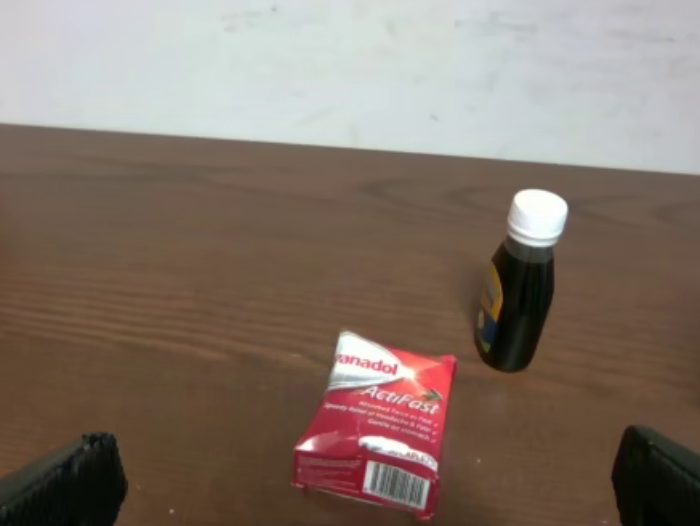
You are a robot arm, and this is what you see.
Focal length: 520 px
which one closer to camera, the red Panadol packet at (374, 424) or the bottle at (521, 287)?
Answer: the red Panadol packet
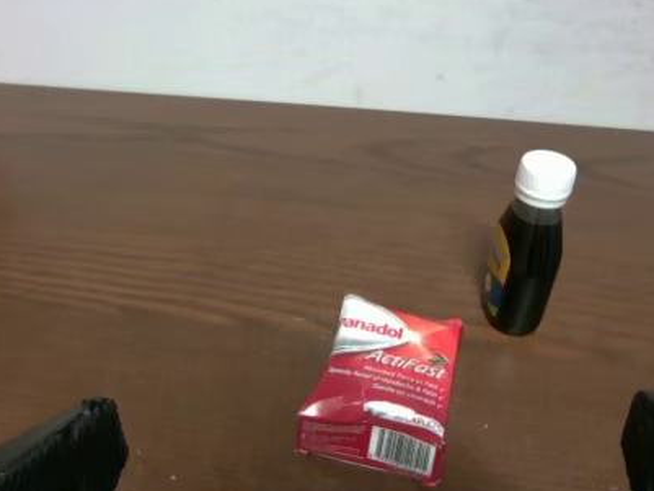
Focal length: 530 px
which one closer to camera, the white wall at (405, 5) or pixel (490, 336)?
Answer: pixel (490, 336)
